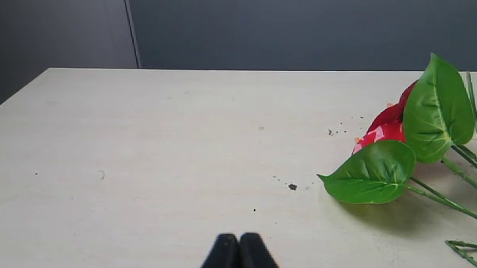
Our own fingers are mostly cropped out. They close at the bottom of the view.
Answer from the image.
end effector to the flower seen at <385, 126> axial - 270 millimetres
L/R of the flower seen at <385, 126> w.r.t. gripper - Right
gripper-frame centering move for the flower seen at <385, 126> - Right 147 millimetres, down 33 millimetres
